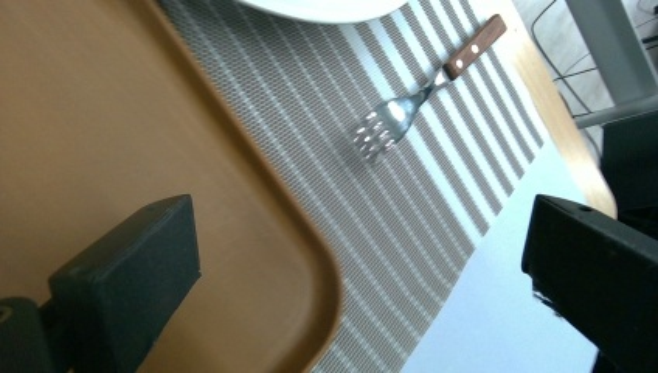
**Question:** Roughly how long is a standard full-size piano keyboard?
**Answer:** About 1.2 metres.

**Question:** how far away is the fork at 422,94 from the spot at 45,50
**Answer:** Approximately 18.4 cm.

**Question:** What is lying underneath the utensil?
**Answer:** A striped placemat.

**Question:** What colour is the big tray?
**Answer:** Orange-brown.

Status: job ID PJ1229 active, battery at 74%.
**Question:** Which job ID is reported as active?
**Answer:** The active job ID is PJ1229.

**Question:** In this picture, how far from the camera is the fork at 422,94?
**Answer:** Depth: 21.0 cm.

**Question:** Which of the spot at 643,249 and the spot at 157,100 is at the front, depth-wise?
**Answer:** The spot at 643,249 sits closer.

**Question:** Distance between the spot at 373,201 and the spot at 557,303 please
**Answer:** My estimate is 10.6 cm.

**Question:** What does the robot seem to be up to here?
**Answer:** It seems to be handling tableware, perhaps setting or clearing a table.

